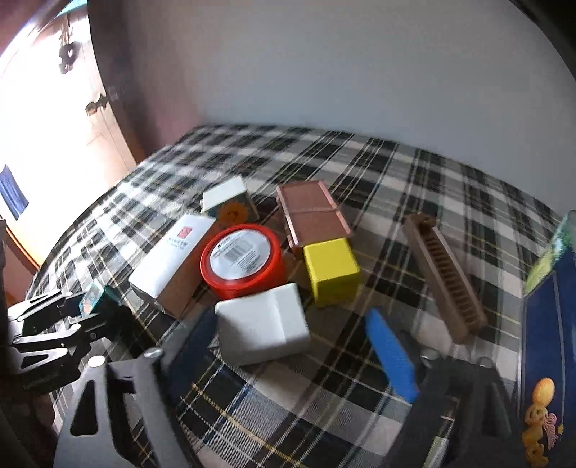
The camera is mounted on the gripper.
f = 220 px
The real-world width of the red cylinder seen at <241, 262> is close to 0.05 m.
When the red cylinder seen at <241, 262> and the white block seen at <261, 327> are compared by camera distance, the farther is the red cylinder.
